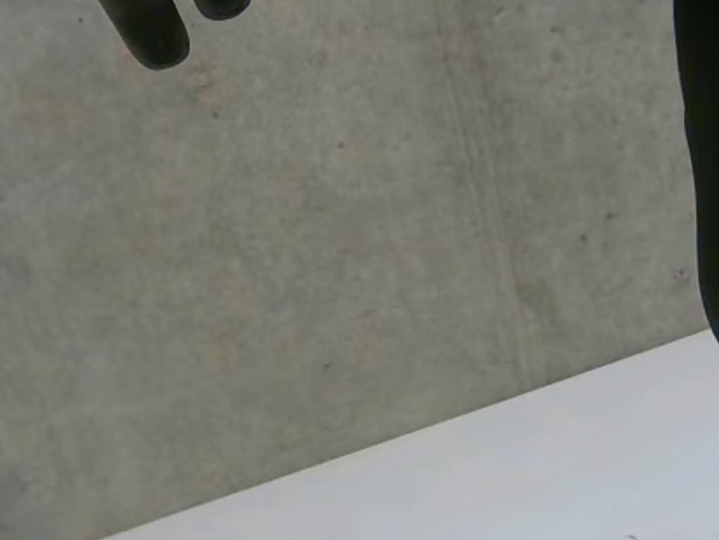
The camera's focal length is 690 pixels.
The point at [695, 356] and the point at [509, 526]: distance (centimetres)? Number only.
32.6

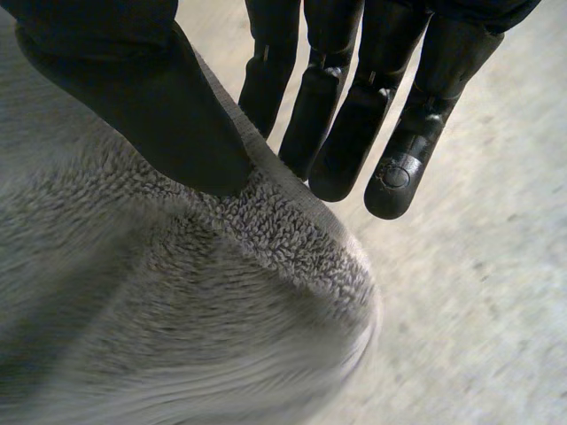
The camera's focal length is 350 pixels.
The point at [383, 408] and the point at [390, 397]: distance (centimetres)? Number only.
1.9

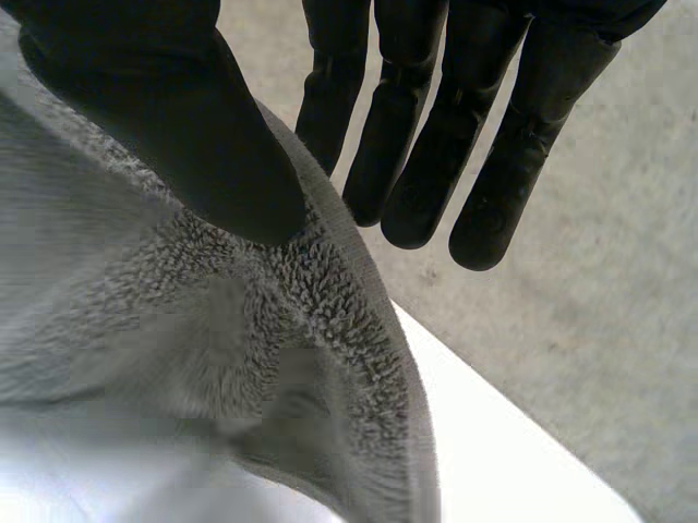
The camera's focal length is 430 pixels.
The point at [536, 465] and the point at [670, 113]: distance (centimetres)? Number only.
47.6

